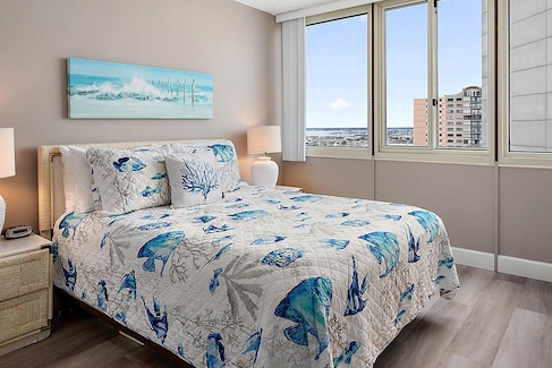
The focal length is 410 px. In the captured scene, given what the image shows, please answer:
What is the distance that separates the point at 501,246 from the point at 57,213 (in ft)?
11.2

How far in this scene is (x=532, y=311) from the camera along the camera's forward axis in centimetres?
258

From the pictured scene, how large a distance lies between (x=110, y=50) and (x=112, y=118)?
512mm

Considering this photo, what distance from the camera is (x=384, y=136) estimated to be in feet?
13.1

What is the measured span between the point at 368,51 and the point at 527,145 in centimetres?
172

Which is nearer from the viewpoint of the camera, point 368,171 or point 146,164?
point 146,164

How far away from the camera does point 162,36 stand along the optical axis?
11.3 ft

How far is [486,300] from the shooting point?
2.79 meters

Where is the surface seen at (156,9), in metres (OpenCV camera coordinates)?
(-0.98, -1.45, 3.38)

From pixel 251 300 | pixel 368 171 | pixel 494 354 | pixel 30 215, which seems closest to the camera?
pixel 251 300

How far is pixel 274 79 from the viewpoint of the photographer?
14.9 ft

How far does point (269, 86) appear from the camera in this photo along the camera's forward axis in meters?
4.56

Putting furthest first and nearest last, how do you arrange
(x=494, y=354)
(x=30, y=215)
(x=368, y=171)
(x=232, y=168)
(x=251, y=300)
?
(x=368, y=171)
(x=232, y=168)
(x=30, y=215)
(x=494, y=354)
(x=251, y=300)

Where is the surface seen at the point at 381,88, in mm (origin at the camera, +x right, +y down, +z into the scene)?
(1054, -950, 3942)

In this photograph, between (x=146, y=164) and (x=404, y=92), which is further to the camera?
(x=404, y=92)

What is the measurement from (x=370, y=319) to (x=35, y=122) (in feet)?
8.06

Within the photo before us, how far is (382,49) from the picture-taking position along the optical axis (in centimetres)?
390

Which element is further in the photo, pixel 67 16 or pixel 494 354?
pixel 67 16

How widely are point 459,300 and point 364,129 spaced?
6.42 feet

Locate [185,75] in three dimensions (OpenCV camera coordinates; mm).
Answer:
(-793, -963, 3600)

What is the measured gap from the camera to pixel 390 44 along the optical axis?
3875 mm

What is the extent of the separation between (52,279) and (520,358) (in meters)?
2.76

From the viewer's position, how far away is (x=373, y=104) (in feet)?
13.1
